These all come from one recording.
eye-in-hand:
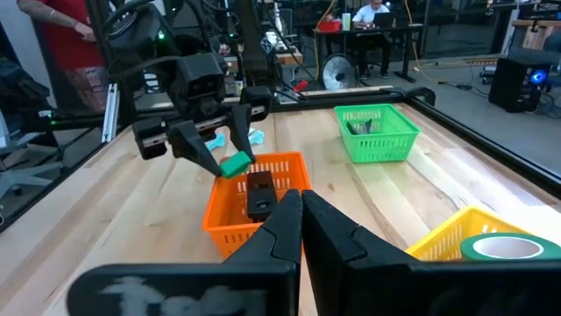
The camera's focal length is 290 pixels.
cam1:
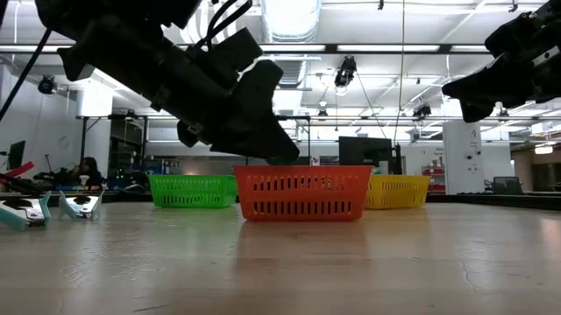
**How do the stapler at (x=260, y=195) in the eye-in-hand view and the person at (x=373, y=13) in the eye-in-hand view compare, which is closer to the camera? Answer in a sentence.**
Comparing the stapler at (x=260, y=195) in the eye-in-hand view with the person at (x=373, y=13) in the eye-in-hand view, the nearer to the camera is the stapler.

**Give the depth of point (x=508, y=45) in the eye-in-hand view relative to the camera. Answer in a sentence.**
The z-distance from the camera to point (x=508, y=45) in the eye-in-hand view is 10.6 feet.

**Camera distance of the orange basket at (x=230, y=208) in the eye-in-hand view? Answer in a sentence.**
The orange basket at (x=230, y=208) in the eye-in-hand view is at a depth of 1.1 feet.

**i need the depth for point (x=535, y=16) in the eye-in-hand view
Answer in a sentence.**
Along the camera's viewing axis, point (x=535, y=16) in the eye-in-hand view is 9.3 feet out.

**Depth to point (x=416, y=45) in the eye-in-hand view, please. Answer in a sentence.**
The depth at point (x=416, y=45) in the eye-in-hand view is 11.9 feet.

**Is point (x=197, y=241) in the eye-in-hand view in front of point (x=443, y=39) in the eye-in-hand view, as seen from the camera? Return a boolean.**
true

